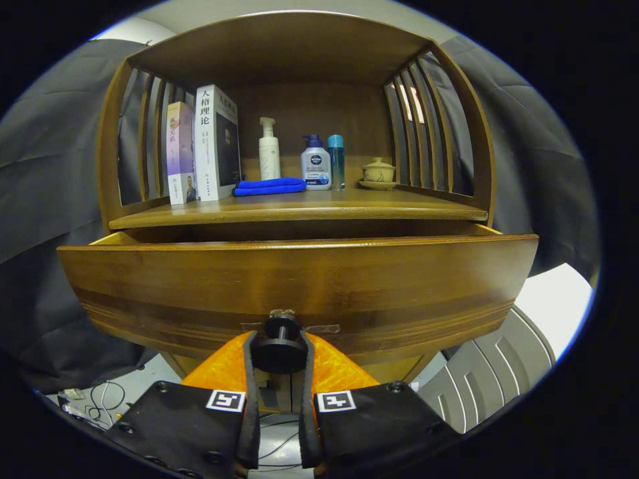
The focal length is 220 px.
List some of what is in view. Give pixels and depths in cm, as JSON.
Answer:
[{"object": "wooden cabinet drawer", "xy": [297, 286], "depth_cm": 13.8}, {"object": "folded blue cloth", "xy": [270, 187], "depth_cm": 38.6}, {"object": "small lidded cup", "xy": [379, 173], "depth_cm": 43.9}, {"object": "white pump bottle", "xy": [269, 150], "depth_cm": 41.5}, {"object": "blue-capped bottle", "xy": [315, 165], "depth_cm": 42.2}]

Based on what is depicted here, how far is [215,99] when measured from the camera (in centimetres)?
28.8

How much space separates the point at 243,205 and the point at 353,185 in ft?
1.18

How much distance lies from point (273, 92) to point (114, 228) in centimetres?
53.9

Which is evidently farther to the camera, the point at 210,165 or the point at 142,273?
the point at 210,165

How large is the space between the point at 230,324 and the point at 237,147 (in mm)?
453

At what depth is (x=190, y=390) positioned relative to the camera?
0.174 ft

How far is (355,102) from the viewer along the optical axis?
47.8 cm

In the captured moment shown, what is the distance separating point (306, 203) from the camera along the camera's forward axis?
0.845ft

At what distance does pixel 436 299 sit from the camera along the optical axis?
0.15 meters

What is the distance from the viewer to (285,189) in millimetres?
391

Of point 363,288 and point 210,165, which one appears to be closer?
point 363,288

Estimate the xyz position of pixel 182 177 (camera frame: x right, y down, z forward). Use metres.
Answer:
(-0.242, -0.133, 0.322)

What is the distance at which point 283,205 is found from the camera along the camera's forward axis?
0.24 m

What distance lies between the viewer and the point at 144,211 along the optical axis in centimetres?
27.9

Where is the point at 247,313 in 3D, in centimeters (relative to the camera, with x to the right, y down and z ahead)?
(-5.0, 6.1, 14.2)

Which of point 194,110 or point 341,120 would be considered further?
point 341,120

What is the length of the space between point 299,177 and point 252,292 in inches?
18.04
